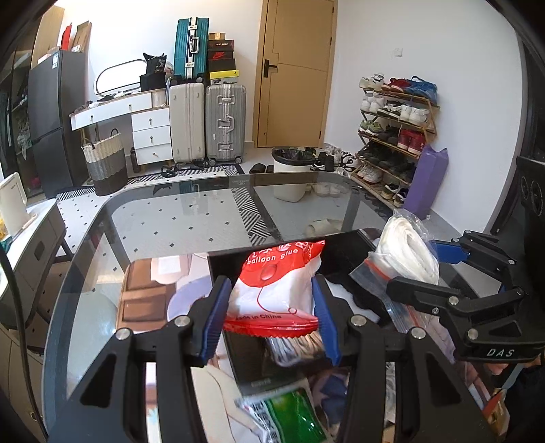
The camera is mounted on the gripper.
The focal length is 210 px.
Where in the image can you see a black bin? (344, 252)
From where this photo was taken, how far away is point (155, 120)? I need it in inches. 54.3
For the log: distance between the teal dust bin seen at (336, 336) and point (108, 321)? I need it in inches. No teal dust bin visible.
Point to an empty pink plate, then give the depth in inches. Not in this picture.
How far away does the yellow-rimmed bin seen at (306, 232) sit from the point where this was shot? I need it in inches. Not in the image.
